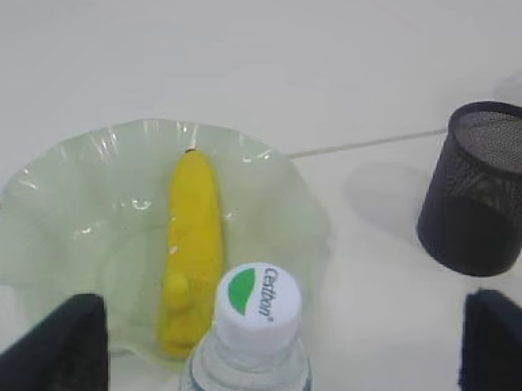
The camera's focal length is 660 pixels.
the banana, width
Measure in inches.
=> Around 1.5 in, I'd say.
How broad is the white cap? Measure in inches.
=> roughly 1.2 in
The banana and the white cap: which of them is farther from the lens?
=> The banana is farther.
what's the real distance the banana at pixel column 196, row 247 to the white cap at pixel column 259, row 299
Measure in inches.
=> They're about 7.9 in apart.
